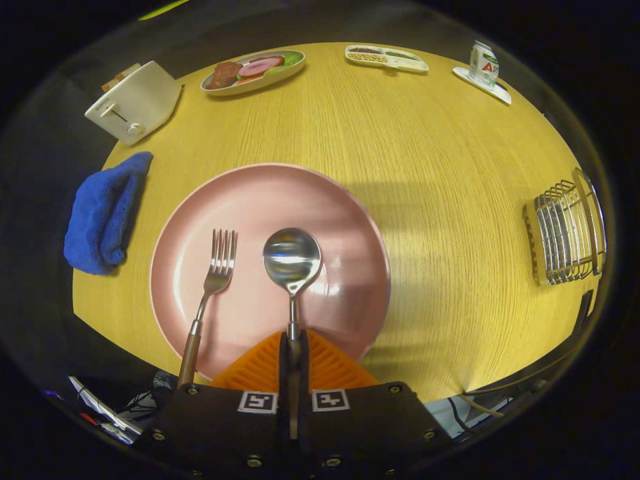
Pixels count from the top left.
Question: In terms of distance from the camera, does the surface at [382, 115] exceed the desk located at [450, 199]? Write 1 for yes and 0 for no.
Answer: 1

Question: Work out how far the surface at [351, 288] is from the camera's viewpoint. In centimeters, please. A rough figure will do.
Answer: Somewhere near 15 centimeters.

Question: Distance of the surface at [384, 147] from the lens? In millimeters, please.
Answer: 192 millimeters from the camera.

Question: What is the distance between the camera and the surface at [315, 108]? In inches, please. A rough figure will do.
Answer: Around 9 inches.

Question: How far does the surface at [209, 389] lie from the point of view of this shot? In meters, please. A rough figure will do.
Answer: 0.06 meters or so.

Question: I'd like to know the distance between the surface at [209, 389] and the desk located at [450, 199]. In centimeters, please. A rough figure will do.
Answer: About 22 centimeters, straight-line.

